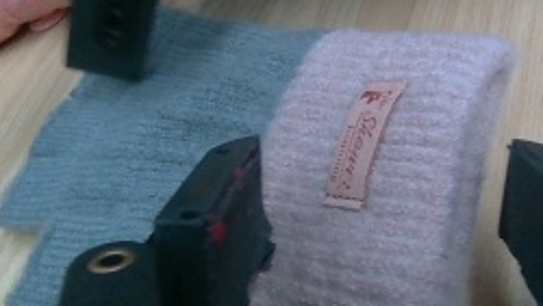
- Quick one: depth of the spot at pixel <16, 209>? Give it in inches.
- Approximately 6.5 in.
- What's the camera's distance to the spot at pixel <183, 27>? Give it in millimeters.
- 177 mm.
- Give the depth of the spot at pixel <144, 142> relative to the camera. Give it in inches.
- Depth: 6.0 in.
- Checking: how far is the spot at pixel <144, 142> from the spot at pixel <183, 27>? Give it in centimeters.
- My estimate is 5.0 cm.
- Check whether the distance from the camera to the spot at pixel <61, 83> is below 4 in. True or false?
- false
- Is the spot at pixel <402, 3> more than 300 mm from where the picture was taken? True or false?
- false
